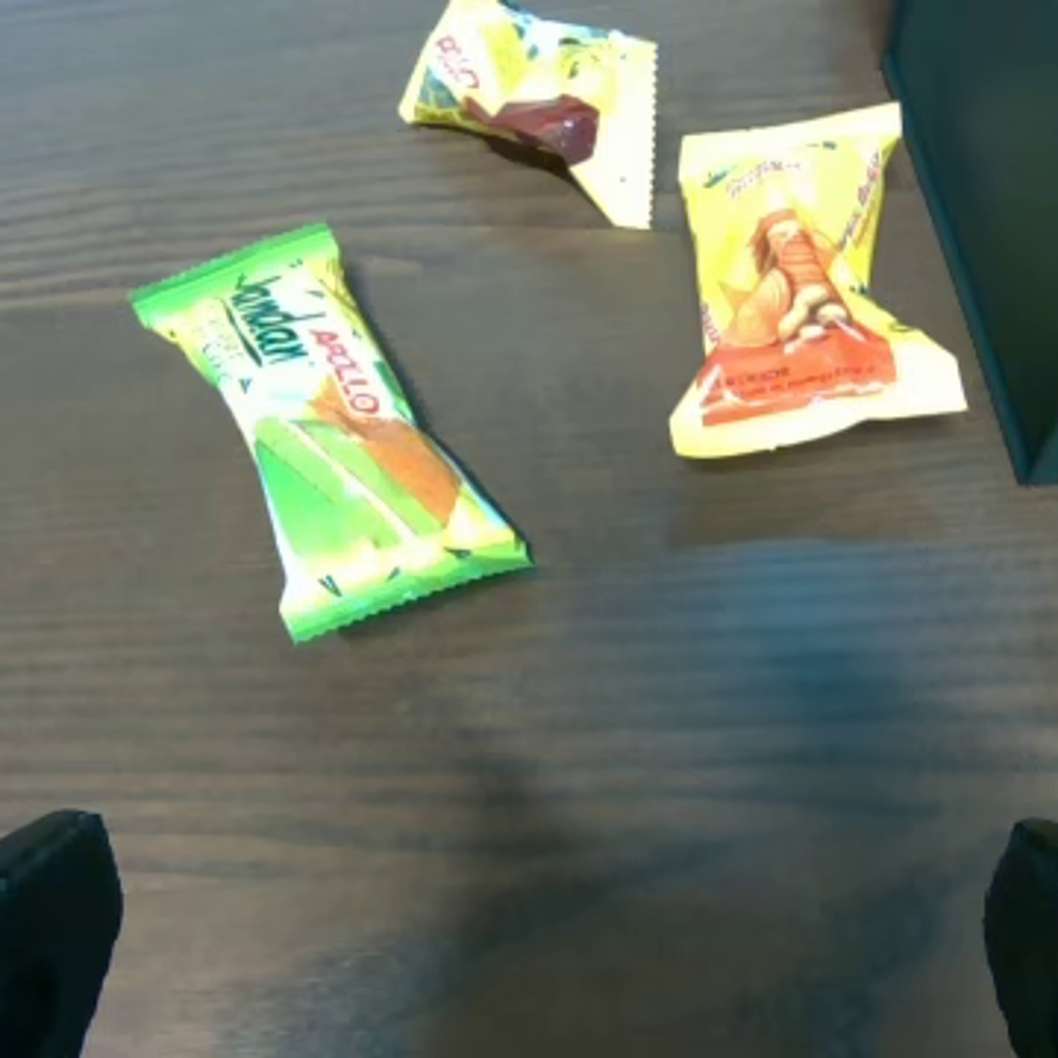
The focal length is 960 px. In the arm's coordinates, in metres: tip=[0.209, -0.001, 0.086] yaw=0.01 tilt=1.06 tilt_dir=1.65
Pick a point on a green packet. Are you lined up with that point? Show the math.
Green packet: at (392, 530)
Going straight down, the gripper lands at: (599, 1015)
Offset right in the picture: about -0.042 m
Offset up in the picture: about 0.094 m
Picture right, in the arm's axes = (cos(yaw), sin(yaw)) = (cos(0.01), sin(0.01)) = (1.000, 0.010)
Picture up, in the arm's axes = (-sin(yaw), cos(yaw)) = (-0.010, 1.000)
Move = offset right * picture right + offset up * picture up = -0.042 * (1.000, 0.010) + 0.094 * (-0.010, 1.000) = (-0.043, 0.094) m
Target = tip + move = (0.209, -0.001) + (-0.043, 0.094) = (0.166, 0.093) m
Length of the move = sqrt((-0.043)^2 + 0.094^2) = 0.103 m
Lined up (within 0.02 m)? 0.103 >= 0.02, so no
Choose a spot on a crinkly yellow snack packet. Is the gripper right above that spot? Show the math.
Crinkly yellow snack packet: at (527, 77)
Going straight down, the gripper lands at: (599, 1015)
Offset right in the picture: about -0.013 m
Offset up in the picture: about 0.253 m
Picture right, in the arm's axes = (cos(yaw), sin(yaw)) = (cos(0.01), sin(0.01)) = (1.000, 0.010)
Picture up, in the arm's axes = (-sin(yaw), cos(yaw)) = (-0.010, 1.000)
Move = offset right * picture right + offset up * picture up = -0.013 * (1.000, 0.010) + 0.253 * (-0.010, 1.000) = (-0.016, 0.253) m
Target = tip + move = (0.209, -0.001) + (-0.016, 0.253) = (0.193, 0.252) m
Length of the move = sqrt((-0.016)^2 + 0.253^2) = 0.254 m
Lined up (within 0.02 m)? 0.254 >= 0.02, so no
